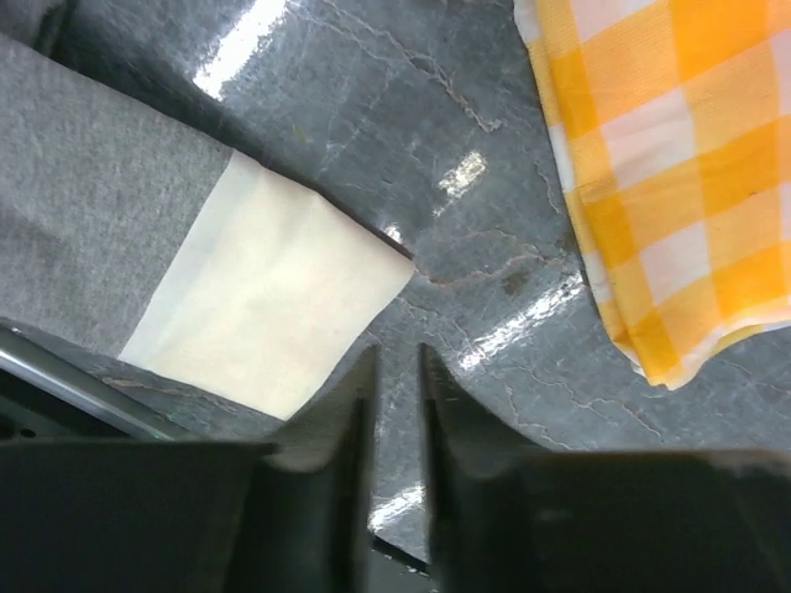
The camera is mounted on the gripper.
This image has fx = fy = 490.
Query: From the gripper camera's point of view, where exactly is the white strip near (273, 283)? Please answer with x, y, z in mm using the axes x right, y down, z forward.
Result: (-46, -5, 174)
